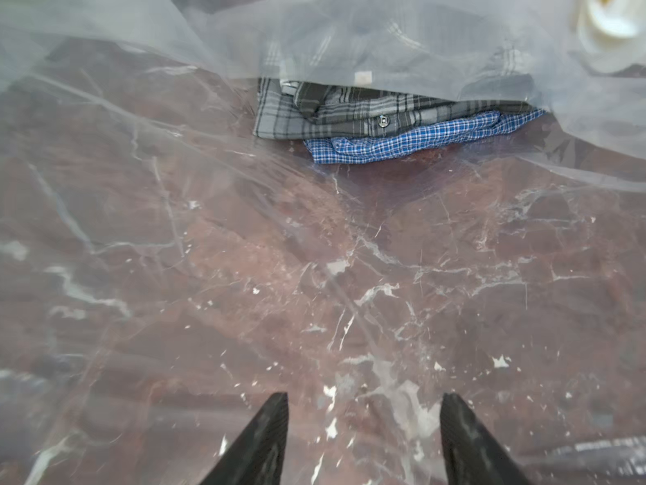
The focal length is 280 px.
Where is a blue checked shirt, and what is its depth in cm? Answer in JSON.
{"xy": [339, 149], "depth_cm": 30.4}
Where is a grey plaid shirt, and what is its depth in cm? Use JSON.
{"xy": [325, 111], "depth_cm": 31.4}
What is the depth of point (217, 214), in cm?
29.8
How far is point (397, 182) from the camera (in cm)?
30.4
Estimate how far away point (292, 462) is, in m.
0.20
